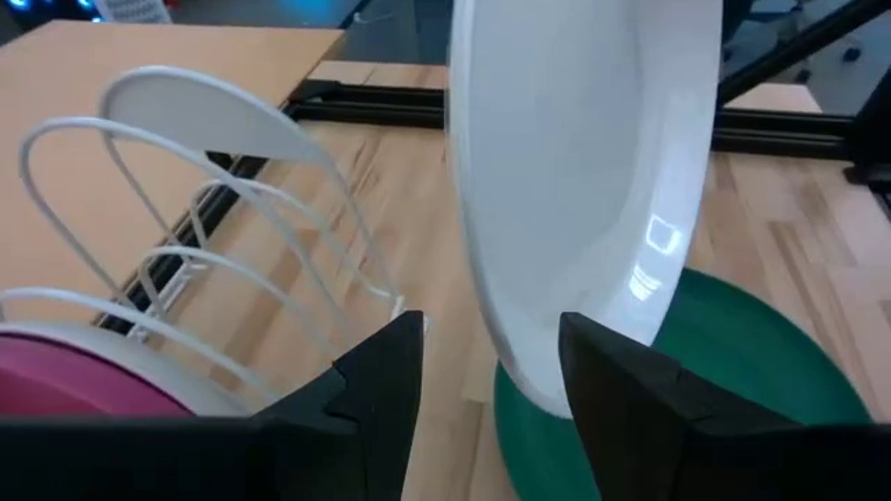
Input: Is the white plate @ <582, 84> within the 20 centimetres mark from the gripper's fingertips when measured in a straight line?
Options: No | Yes
Output: Yes
Input: Horizontally, is the green plate @ <734, 341> on the left of the gripper?
Options: Yes | No
Output: No
Input: In the wrist camera image, which vertical direction is the white plate @ <582, 84> from the green plate @ <734, 341>? Reply with down or up.
Options: down | up
Output: up
Input: Is the green plate @ <734, 341> a place that the white plate @ <582, 84> reaches by moving closer to the camera or farther from the camera?
Options: closer | farther
Output: farther
